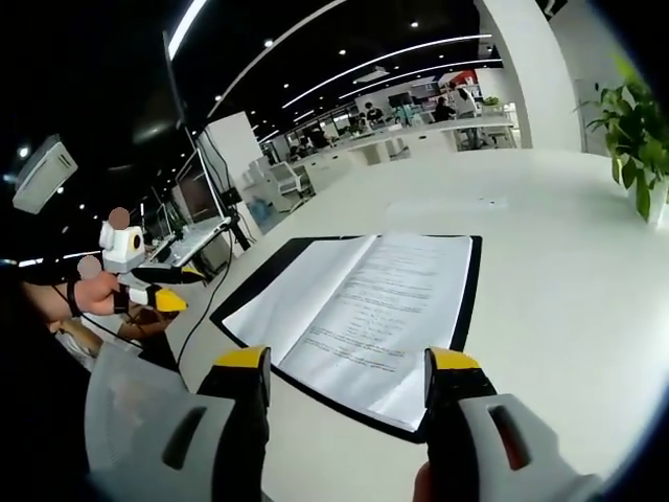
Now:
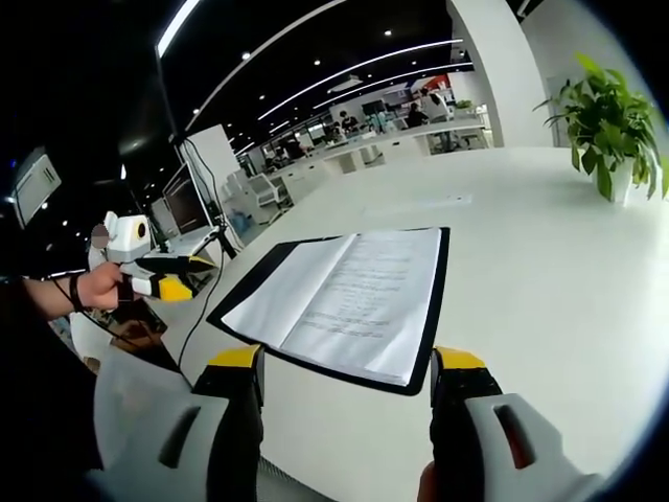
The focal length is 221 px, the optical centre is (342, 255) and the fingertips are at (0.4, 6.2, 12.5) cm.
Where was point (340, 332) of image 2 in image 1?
[346, 357]
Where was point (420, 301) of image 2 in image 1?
[444, 328]
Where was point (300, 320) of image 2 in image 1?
[303, 336]
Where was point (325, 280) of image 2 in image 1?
[336, 290]
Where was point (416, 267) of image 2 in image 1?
[442, 283]
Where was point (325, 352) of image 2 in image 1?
[328, 381]
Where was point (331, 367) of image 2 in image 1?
[334, 399]
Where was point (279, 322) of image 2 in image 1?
[281, 335]
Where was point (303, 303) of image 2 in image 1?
[309, 316]
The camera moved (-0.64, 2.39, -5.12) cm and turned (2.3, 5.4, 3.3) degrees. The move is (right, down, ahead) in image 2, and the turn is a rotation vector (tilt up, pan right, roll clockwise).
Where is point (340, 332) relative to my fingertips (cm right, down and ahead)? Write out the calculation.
In image 1: (346, 357)
Lens distortion: too large to triangulate
Estimated depth ≈ 27.3 cm
Right of the camera ≈ -0.4 cm
Down from the camera ≈ 9.8 cm
Offset = (right, down, depth) - fingertips = (-0.4, 9.8, 27.3) - (0.4, 6.2, 12.5) = (-0.8, 3.6, 14.8) cm
Would closing now pinch that exact spot? no
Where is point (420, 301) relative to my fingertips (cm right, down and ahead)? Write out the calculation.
In image 1: (444, 328)
Lens distortion: too large to triangulate
Estimated depth ≈ 26.7 cm
Right of the camera ≈ 10.0 cm
Down from the camera ≈ 5.9 cm
Offset = (right, down, depth) - fingertips = (10.0, 5.9, 26.7) - (0.4, 6.2, 12.5) = (9.6, -0.3, 14.2) cm
Would closing now pinch that exact spot? no
